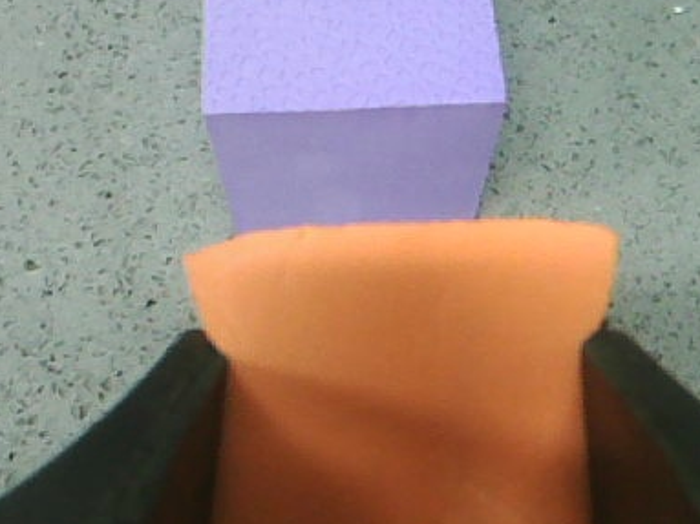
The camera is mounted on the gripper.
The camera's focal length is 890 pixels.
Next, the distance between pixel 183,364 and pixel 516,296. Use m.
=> It's about 0.041 m.
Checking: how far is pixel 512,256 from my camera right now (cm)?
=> Close to 11.2 cm.
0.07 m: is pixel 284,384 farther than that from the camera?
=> Yes
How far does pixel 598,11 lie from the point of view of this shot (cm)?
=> The depth is 25.4 cm.
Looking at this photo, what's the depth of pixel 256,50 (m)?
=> 0.179 m.
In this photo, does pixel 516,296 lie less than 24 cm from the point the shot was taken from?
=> Yes
